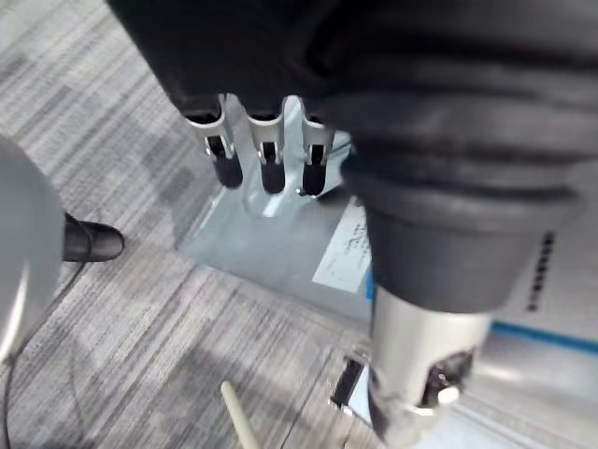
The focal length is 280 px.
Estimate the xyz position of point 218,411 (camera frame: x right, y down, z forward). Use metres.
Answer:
(-0.186, 0.374, 0.593)

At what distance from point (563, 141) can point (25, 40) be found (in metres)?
0.75

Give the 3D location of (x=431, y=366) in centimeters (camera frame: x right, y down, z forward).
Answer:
(3.7, 4.0, 8.5)

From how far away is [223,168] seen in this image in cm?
16.1

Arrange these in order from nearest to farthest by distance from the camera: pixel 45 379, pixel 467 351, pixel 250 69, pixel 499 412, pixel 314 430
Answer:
pixel 250 69, pixel 467 351, pixel 499 412, pixel 45 379, pixel 314 430

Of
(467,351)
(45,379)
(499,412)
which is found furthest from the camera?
(45,379)

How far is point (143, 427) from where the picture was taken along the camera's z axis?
532mm

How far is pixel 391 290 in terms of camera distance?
79mm

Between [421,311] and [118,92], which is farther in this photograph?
[118,92]

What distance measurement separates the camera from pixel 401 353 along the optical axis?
86mm

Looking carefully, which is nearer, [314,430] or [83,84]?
[83,84]

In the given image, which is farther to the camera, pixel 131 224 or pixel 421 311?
pixel 131 224

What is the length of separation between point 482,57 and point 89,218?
60.5 cm

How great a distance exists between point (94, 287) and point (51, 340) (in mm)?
106

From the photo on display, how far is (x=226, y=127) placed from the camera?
0.13 metres

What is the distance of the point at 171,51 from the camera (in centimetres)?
5.9

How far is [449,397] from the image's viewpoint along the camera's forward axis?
0.09 meters

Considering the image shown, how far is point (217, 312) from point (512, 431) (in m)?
0.52

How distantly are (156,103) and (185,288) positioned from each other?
36.7cm

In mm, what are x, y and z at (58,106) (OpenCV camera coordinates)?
(-432, -220, 488)

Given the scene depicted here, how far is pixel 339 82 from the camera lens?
0.06 metres

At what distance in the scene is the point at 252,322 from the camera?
0.63m

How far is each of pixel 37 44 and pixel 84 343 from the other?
0.53 meters
